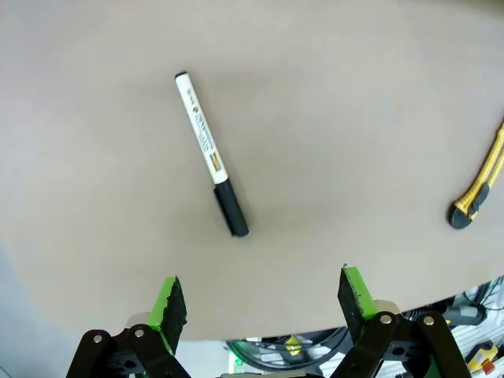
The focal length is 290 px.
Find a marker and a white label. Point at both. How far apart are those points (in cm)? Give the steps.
Marker: at (223, 190), depth ≈ 22.3 cm
White label: at (194, 112), depth ≈ 20.7 cm
Difference in the image plane ≈ 6.3 cm
Depth difference = 22.3 − 20.7 = 1.6 cm
Total distance = √(difference in the image plane² + depth difference²) = √(6.3² + 1.6²) = 6.5 cm
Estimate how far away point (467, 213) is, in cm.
23.2
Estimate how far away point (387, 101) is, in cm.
20.7
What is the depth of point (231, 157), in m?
0.224
